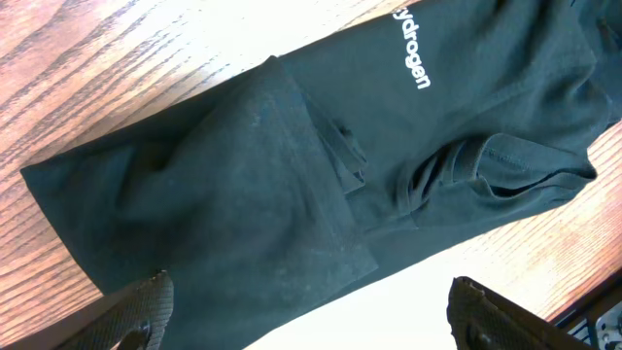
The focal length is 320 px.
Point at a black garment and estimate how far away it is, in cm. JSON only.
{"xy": [400, 137], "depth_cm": 24.1}
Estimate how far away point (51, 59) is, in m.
0.170
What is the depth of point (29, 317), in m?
0.202
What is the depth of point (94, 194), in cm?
18.4
